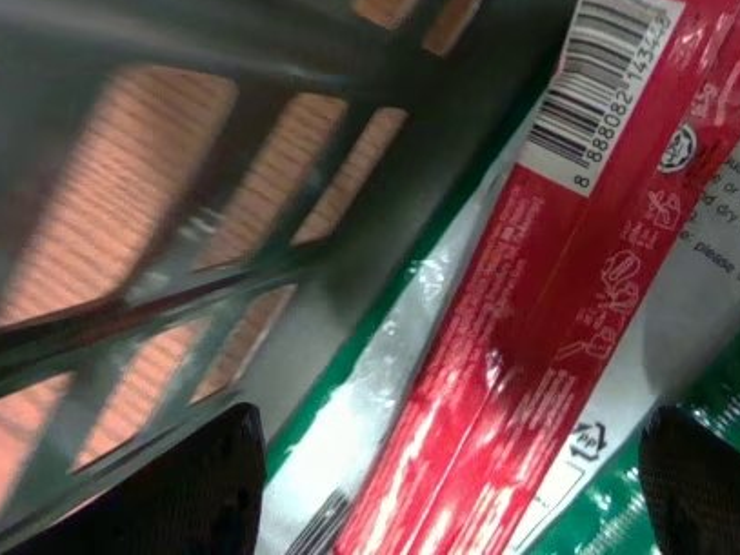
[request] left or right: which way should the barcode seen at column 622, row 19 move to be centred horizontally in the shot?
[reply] Left
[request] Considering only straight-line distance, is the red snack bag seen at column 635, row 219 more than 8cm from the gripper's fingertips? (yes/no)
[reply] No
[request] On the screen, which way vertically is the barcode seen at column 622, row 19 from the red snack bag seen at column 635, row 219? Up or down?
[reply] Up
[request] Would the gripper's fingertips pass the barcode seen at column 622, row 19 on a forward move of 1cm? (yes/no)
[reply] No
